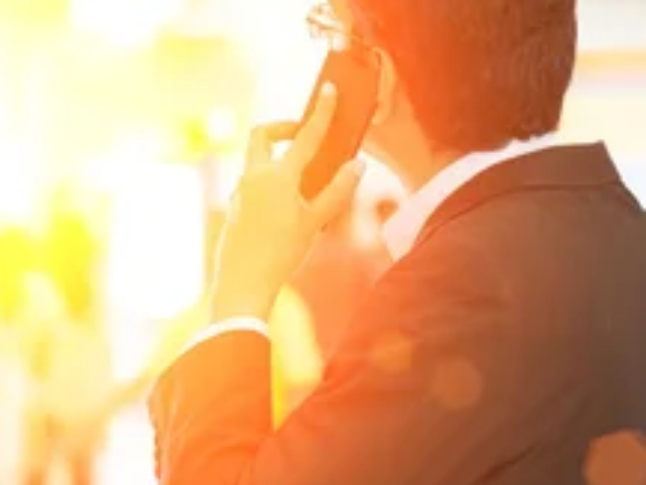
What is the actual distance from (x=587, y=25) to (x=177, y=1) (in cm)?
332

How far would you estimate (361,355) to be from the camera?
1504 millimetres

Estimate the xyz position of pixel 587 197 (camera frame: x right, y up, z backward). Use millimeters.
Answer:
(196, 33, -1634)

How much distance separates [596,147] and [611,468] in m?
0.25

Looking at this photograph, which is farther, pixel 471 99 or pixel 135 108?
pixel 135 108

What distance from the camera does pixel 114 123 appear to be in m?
18.0

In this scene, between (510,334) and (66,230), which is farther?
(66,230)

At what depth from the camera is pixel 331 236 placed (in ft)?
22.2

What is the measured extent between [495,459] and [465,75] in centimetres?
29

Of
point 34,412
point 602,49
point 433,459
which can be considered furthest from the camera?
point 602,49

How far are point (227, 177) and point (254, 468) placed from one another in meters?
16.4

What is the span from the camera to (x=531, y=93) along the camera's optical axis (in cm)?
163

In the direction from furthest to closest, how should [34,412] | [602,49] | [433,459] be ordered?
[602,49] → [34,412] → [433,459]

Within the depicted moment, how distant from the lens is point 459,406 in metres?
1.50

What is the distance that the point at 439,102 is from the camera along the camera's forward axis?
1628mm

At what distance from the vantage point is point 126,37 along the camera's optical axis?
15.9 m

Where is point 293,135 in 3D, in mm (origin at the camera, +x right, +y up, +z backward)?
(-23, 82, -1675)

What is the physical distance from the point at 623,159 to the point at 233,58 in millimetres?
3924

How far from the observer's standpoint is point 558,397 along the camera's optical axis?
1.55 meters

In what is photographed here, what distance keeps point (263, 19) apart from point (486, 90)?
1372 cm

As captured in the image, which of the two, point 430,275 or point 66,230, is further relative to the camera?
point 66,230

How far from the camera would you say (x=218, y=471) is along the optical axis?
4.93ft

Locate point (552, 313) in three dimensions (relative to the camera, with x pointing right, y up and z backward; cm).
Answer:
(16, -5, -155)
